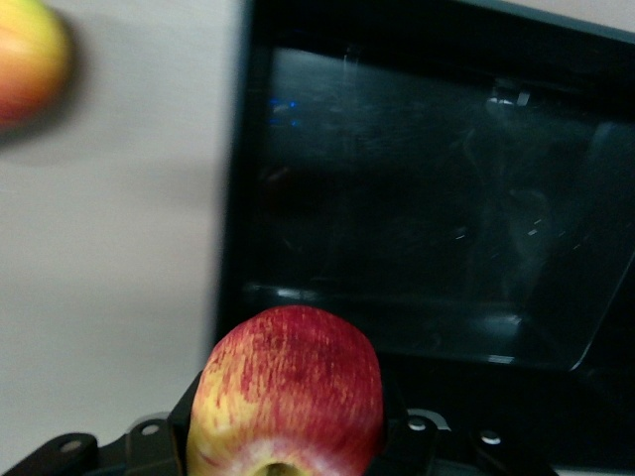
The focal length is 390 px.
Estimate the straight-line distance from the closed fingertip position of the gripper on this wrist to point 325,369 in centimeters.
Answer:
4.9

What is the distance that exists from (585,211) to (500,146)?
9.0 cm

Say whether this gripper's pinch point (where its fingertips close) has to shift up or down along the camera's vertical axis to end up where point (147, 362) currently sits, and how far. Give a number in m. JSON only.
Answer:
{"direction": "down", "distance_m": 0.035}

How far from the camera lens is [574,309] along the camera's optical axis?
0.318 metres

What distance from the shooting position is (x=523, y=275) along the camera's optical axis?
302 mm

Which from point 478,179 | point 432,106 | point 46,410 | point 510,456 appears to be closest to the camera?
point 510,456

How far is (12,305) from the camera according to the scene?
0.931ft

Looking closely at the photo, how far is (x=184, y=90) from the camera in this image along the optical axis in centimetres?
23.9

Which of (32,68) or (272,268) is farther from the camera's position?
(272,268)

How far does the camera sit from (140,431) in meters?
0.110

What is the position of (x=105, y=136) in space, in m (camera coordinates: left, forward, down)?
(0.138, 0.245, -0.068)

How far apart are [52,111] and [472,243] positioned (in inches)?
11.73

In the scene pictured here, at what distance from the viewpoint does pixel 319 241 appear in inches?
11.07

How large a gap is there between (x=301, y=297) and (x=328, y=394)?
181 millimetres

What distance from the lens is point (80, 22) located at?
0.725ft

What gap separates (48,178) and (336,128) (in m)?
0.194

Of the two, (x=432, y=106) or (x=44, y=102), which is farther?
(x=432, y=106)

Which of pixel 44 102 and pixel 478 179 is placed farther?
pixel 478 179

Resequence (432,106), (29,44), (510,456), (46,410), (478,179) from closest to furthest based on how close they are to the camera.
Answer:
(510,456) < (29,44) < (432,106) < (478,179) < (46,410)

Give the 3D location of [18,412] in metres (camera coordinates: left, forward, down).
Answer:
(0.253, 0.319, 0.142)

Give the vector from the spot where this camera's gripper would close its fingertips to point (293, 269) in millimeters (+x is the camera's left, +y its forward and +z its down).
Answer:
(10, 124, -42)

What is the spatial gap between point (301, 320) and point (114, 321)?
0.220 meters

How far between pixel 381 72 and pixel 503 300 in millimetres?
201

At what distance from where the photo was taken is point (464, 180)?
0.891 ft

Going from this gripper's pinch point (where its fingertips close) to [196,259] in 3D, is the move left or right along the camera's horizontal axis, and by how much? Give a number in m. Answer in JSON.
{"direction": "left", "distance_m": 0.080}

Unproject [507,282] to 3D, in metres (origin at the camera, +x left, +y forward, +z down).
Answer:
(-0.148, 0.304, 0.032)

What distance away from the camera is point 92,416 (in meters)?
0.326
